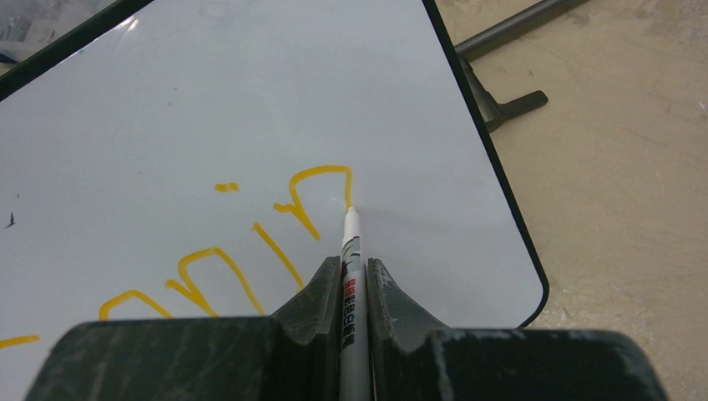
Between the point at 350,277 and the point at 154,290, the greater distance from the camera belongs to the point at 154,290.
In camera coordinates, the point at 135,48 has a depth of 0.130 m.
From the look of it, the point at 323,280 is 0.110 m from the camera.
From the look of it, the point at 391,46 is 0.160 m from the camera.
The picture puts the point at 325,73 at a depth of 0.155 m.
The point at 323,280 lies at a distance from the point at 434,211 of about 0.105 m.
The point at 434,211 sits 0.200 m from the camera.
